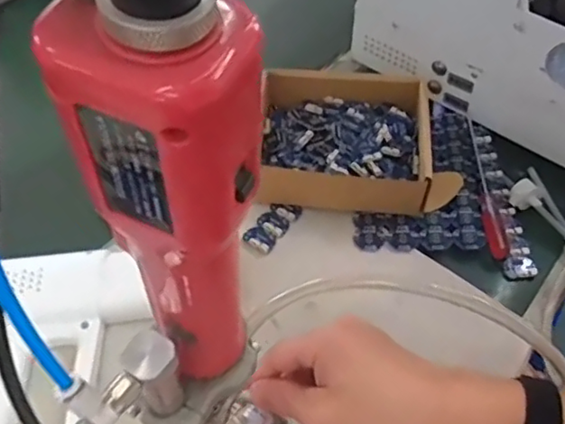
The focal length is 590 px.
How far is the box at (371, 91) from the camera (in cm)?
57.8
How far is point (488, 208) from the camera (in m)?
0.56
